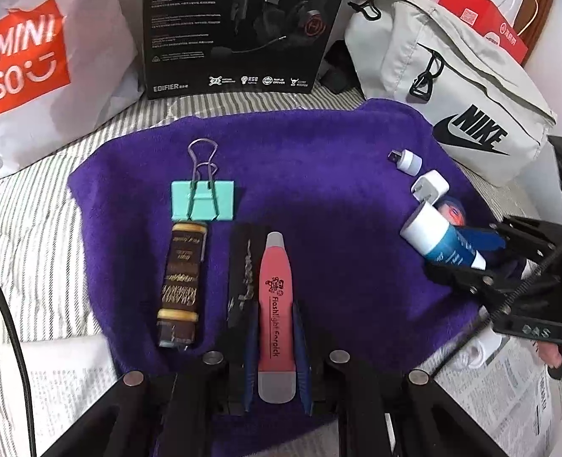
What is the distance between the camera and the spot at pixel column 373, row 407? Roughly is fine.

Roughly 5 centimetres.

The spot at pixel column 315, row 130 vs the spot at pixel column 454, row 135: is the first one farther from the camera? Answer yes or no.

no

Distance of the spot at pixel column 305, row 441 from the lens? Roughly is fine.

I'd estimate 11 centimetres.

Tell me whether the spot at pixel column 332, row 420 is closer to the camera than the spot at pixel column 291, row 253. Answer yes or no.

yes

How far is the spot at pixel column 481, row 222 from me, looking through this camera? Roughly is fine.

21 centimetres.

